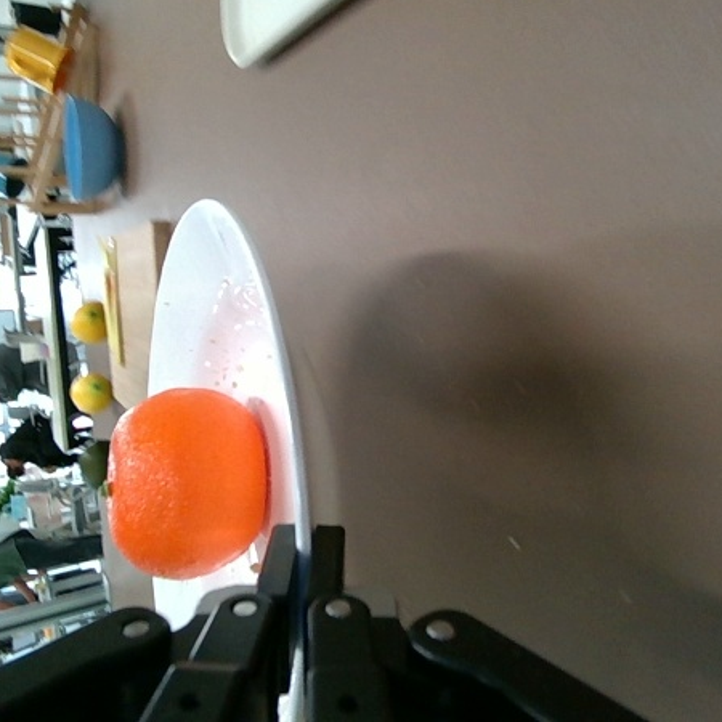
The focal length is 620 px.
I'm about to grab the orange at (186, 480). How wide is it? 5.6 centimeters
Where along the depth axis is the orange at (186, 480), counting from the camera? 20.2 centimeters
